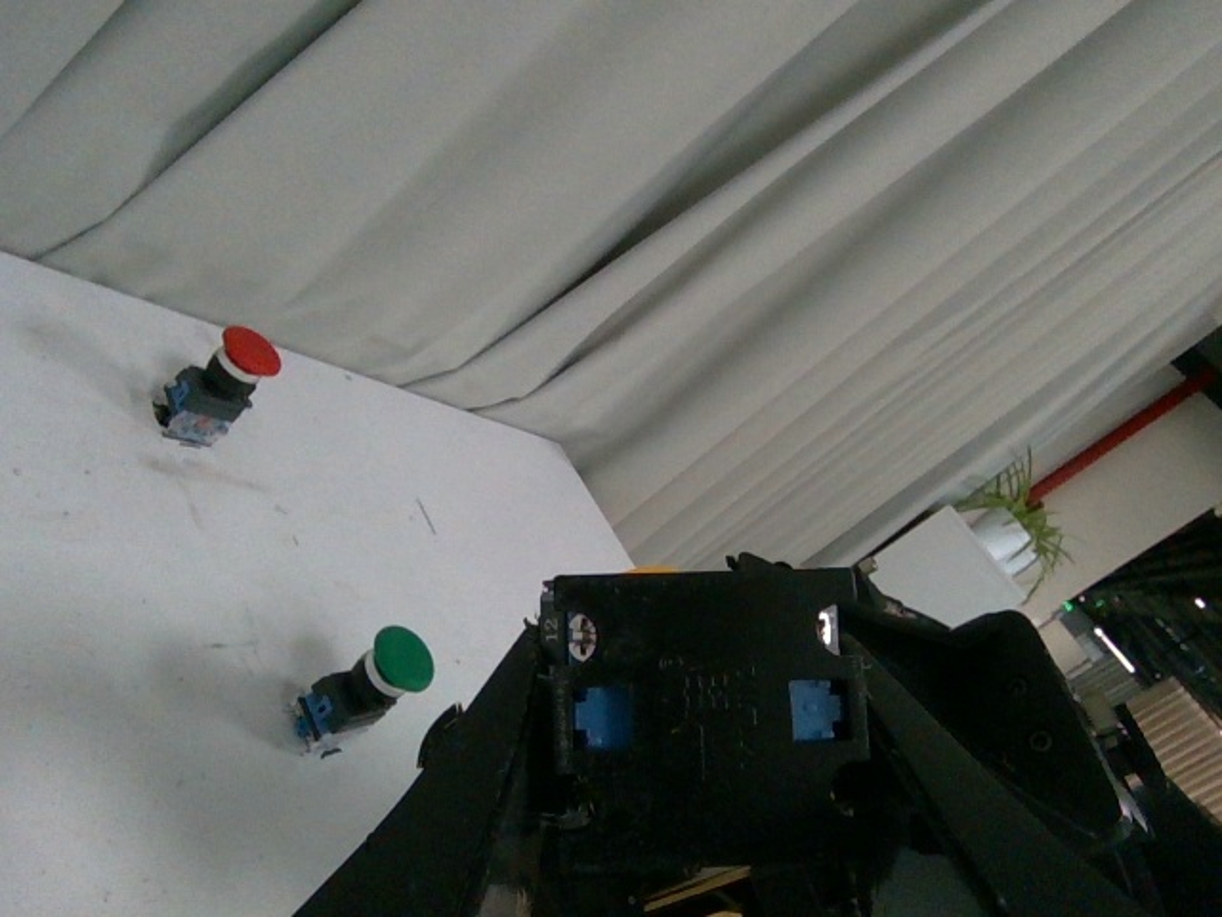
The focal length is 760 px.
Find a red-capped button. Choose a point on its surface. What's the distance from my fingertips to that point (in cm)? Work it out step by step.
Where the fingertips would meet: at (680, 629), depth ≈ 10.2 cm
Red-capped button: at (249, 348), depth ≈ 46.3 cm
Forward = object depth - fingertip depth = 46.3 - 10.2 = 36.1 cm
Right of the fingertips ≈ -23.1 cm
Down from the fingertips ≈ -9.5 cm
Straight-line distance = √(forward² + right² + down²) = √(36.1² + (-23.1)² + (-9.5)²) = 43.9 cm
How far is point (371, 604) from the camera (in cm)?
52.3
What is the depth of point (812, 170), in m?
0.76
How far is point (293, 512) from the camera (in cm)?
51.7
